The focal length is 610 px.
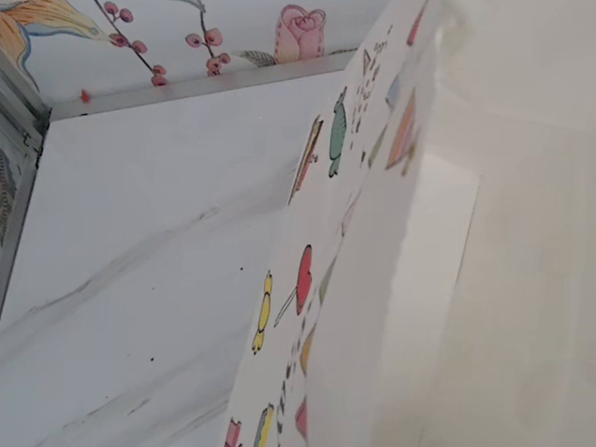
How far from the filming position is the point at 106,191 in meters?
0.520

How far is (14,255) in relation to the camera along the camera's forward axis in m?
0.534

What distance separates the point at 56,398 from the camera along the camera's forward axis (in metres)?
0.438

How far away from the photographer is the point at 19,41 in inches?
21.90

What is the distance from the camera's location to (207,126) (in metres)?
0.530

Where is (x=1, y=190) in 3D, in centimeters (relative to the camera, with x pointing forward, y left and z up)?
(59.0, 27.2, 2.9)

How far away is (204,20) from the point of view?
20.97 inches

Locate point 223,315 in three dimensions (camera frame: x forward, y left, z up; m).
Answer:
(0.437, 0.050, -0.060)

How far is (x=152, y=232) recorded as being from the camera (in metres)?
0.489

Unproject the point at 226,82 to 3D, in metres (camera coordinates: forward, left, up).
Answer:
(0.566, 0.063, 0.121)

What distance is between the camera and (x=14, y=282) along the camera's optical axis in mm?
497

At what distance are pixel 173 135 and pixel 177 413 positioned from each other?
0.741 feet

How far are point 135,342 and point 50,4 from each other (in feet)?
0.911

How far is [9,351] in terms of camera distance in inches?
18.38
